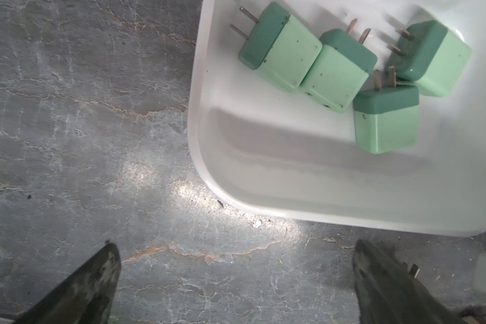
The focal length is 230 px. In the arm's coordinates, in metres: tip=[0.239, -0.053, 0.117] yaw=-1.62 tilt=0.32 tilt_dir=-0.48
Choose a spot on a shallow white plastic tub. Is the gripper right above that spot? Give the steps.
Shallow white plastic tub: pixel (279, 160)
Where the gripper would land: (214, 174)
Gap right in the image ≈ 0.057 m
Gap up in the image ≈ 0.011 m
Image right, in the arm's axes = (cos(yaw), sin(yaw)) = (cos(-1.62), sin(-1.62)) = (-0.049, -0.999)
Image up, in the arm's axes = (-sin(yaw), cos(yaw)) = (0.999, -0.049)
Move = gap right × image right + gap up × image up = 0.057 × (-0.049, -0.999) + 0.011 × (0.999, -0.049) = (0.008, -0.057) m
Goal = tip + move = (0.239, -0.053) + (0.008, -0.057) = (0.247, -0.110) m
Distance to move = √(0.008² + (-0.057)²) = 0.058 m
Lined up (within 0.02 m)? 0.058 ≥ 0.02, so no
